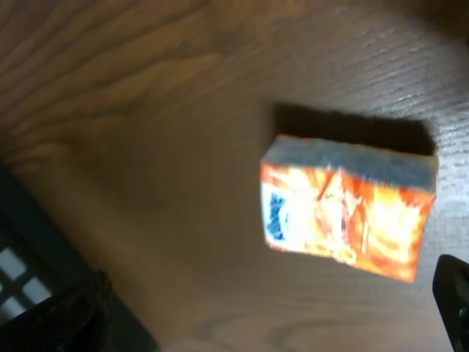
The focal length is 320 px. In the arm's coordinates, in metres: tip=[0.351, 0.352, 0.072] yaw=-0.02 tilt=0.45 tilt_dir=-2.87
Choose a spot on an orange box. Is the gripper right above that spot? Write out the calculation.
Orange box: at (349, 218)
Where the gripper would land: (316, 201)
Error right in the picture ≈ 0.014 m
Error up in the picture ≈ -0.005 m
Picture right, in the arm's axes = (cos(yaw), sin(yaw)) = (cos(-0.02), sin(-0.02)) = (1.000, -0.020)
Picture up, in the arm's axes = (-sin(yaw), cos(yaw)) = (0.020, 1.000)
Move = error right × picture right + error up × picture up = 0.014 × (1.000, -0.020) + (-0.005) × (0.020, 1.000) = (0.014, -0.005) m
Target = tip + move = (0.351, 0.352) + (0.014, -0.005) = (0.365, 0.347) m
Length of the move = √(0.014² + (-0.005)²) = 0.015 m
Lined up (within 0.02 m)? 0.015 < 0.02, so yes
